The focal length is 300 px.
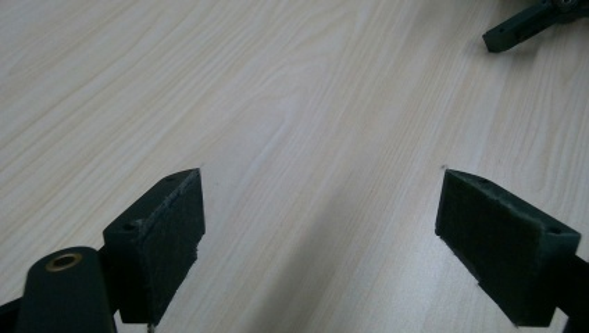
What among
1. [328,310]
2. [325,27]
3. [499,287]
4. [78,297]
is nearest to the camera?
[78,297]

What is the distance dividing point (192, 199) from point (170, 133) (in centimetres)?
12.3

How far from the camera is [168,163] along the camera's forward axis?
7.33 inches

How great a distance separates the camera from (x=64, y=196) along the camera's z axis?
0.17 m

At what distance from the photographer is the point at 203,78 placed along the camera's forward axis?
0.714 feet

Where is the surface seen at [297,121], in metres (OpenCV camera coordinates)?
(0.002, -0.030, 0.203)

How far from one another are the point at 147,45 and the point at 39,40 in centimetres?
8.4

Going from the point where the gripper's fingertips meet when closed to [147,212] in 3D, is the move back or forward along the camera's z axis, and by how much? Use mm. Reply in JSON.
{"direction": "back", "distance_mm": 44}

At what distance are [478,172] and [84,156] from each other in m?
0.25

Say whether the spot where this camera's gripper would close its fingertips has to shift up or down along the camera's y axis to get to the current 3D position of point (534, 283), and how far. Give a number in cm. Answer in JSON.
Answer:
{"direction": "down", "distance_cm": 1.8}

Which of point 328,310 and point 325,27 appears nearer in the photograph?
point 328,310

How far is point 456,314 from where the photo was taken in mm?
152

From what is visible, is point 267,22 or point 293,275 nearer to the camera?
point 293,275

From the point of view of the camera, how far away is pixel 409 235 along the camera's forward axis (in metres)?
0.17

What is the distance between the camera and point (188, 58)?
22.6 cm

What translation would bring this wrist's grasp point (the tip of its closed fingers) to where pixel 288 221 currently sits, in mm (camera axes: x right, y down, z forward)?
(-13, 24, 58)

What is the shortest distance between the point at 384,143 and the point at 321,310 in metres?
0.11

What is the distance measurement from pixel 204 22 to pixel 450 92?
19.9 cm

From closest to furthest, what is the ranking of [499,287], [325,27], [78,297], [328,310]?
1. [78,297]
2. [499,287]
3. [328,310]
4. [325,27]

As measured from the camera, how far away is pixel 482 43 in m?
0.24

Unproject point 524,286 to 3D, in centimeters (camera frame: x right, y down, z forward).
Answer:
(5.1, 2.7, 6.7)

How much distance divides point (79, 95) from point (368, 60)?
0.689 feet

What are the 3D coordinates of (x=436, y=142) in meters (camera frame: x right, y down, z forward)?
(0.094, -0.016, 0.199)

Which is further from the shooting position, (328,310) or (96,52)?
(96,52)

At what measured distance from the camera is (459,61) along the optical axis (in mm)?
233

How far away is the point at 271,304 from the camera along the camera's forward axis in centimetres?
15.2

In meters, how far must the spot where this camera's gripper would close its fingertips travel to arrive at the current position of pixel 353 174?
0.08
